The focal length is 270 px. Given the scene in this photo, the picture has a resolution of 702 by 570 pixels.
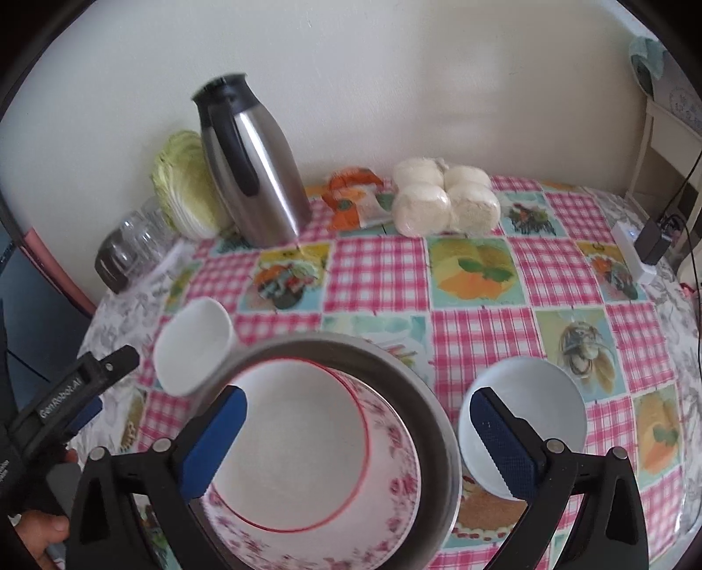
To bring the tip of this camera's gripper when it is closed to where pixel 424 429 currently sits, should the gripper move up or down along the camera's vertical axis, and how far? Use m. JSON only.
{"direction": "down", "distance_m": 0.047}

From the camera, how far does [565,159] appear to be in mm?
376

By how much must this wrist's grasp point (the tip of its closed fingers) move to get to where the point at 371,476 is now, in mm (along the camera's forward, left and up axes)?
(48, -11, -91)

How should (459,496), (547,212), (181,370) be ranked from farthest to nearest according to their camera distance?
(547,212) > (181,370) > (459,496)

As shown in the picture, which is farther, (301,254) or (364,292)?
(301,254)

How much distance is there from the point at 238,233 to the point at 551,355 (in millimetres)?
520

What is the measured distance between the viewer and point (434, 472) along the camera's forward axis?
0.151 m

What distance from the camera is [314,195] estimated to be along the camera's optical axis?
476 millimetres

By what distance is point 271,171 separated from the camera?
319 millimetres

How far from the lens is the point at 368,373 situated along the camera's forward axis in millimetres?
206

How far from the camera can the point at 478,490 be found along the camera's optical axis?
0.178 metres

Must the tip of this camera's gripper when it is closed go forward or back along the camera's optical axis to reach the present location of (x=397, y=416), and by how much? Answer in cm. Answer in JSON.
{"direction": "forward", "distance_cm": 4.8}

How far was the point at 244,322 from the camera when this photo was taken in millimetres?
327

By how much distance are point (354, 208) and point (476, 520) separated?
39.4 centimetres

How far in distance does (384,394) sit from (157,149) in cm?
68.7

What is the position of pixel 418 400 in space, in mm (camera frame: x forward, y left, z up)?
(181, -44, -66)

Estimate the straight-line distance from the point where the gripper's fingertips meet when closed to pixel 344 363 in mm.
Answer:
87

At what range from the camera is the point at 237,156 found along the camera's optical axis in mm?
243

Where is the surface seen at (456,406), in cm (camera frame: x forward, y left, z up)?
(22.7, -9.3, -9.1)

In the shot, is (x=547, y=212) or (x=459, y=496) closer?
(x=459, y=496)

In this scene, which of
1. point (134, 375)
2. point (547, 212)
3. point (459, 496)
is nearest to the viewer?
point (459, 496)

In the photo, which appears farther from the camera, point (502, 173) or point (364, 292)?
point (502, 173)

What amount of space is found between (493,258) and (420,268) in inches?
3.99

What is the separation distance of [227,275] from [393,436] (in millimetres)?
340

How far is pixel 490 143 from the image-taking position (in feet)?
1.316

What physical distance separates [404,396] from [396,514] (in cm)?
9.0

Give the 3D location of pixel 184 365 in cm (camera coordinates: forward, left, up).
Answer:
(28.1, 21.4, -7.0)
